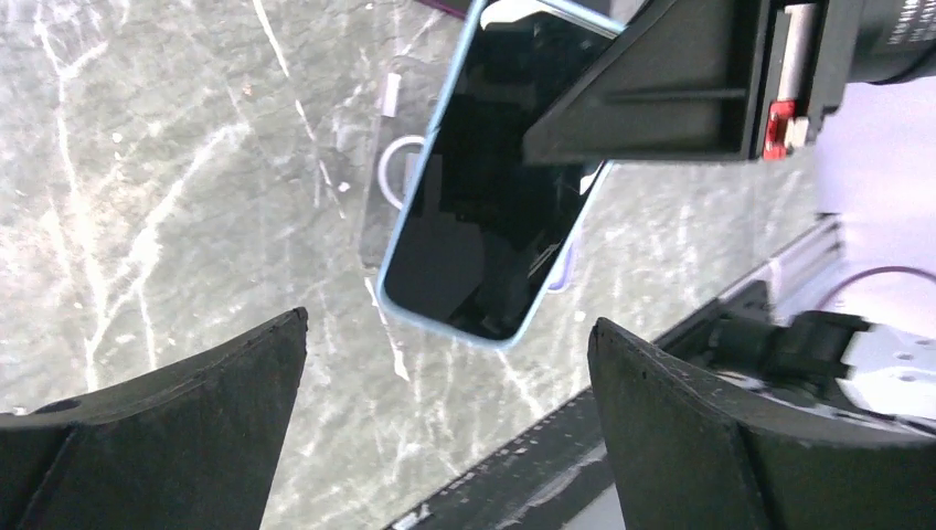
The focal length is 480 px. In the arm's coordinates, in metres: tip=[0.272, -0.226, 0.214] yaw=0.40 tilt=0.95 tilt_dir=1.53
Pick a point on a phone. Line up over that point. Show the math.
Phone: pixel (492, 210)
Where the gripper would land: (305, 275)
Gap right in the picture ≈ 0.046 m
Gap up in the picture ≈ 0.038 m
Picture right, in the arm's axes = (cos(yaw), sin(yaw)) = (cos(0.40), sin(0.40)) = (0.921, 0.389)
Picture up, in the arm's axes = (-sin(yaw), cos(yaw)) = (-0.389, 0.921)
Move = gap right × picture right + gap up × picture up = 0.046 × (0.921, 0.389) + 0.038 × (-0.389, 0.921) = (0.028, 0.053) m
Goal = tip + move = (0.272, -0.226) + (0.028, 0.053) = (0.300, -0.173) m
Length of the move = √(0.028² + 0.053²) = 0.060 m
Lined up before the move (within 0.02 m)? 0.060 ≥ 0.02, so no
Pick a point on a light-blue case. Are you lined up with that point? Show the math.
Light-blue case: pixel (613, 30)
Where the gripper would land: (305, 275)
Gap right in the picture ≈ 0.071 m
Gap up in the picture ≈ 0.106 m
Picture right, in the arm's axes = (cos(yaw), sin(yaw)) = (cos(0.40), sin(0.40)) = (0.921, 0.389)
Picture up, in the arm's axes = (-sin(yaw), cos(yaw)) = (-0.389, 0.921)
Move = gap right × picture right + gap up × picture up = 0.071 × (0.921, 0.389) + 0.106 × (-0.389, 0.921) = (0.024, 0.125) m
Goal = tip + move = (0.272, -0.226) + (0.024, 0.125) = (0.296, -0.101) m
Length of the move = √(0.024² + 0.125²) = 0.127 m
Lined up (within 0.02 m)? 0.127 ≥ 0.02, so no
